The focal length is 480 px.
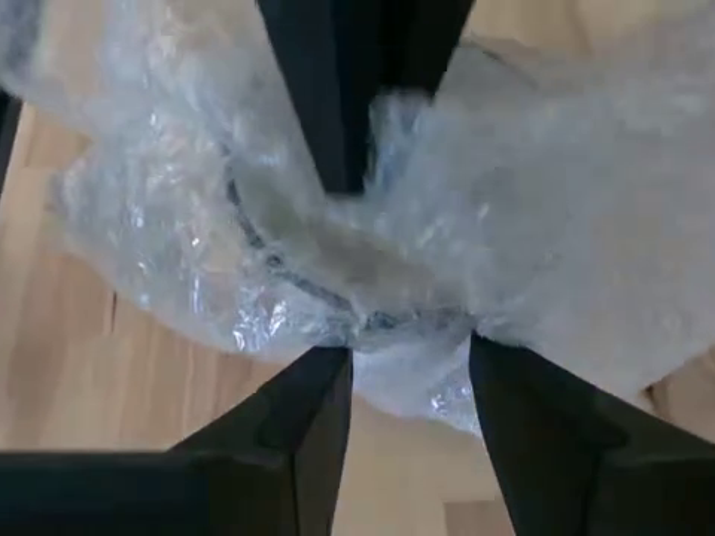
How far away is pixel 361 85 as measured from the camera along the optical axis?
0.266 feet

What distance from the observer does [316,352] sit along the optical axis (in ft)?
0.29

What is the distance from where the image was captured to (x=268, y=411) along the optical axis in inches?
2.59

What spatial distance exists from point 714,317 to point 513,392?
178 millimetres

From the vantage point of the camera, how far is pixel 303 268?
10.0 cm

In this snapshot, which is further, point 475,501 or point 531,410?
point 475,501

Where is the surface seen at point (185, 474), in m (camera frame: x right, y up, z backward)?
(-0.012, -0.014, -0.034)

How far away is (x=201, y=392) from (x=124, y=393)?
0.03 metres

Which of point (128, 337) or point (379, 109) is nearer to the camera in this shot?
point (379, 109)

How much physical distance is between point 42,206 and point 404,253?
204mm

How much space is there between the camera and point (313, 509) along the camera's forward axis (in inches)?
2.47

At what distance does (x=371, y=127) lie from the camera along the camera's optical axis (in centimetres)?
8.6

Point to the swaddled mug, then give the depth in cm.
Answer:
[318,240], 10.0 cm

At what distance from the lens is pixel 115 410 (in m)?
0.19

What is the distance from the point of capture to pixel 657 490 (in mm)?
48

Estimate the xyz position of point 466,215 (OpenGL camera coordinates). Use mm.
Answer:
(21, 10, -94)

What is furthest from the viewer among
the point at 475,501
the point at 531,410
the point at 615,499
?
the point at 475,501

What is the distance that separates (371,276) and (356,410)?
4.27 inches
